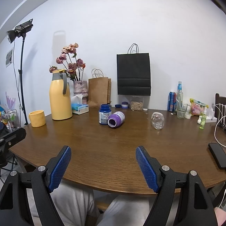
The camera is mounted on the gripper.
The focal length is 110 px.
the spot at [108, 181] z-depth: 8.1in.
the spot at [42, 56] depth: 38.2in.
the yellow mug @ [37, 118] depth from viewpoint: 18.7in.
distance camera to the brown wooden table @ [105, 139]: 15.8in.
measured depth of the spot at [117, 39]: 31.1in.
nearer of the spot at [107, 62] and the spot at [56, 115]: The spot at [56, 115].
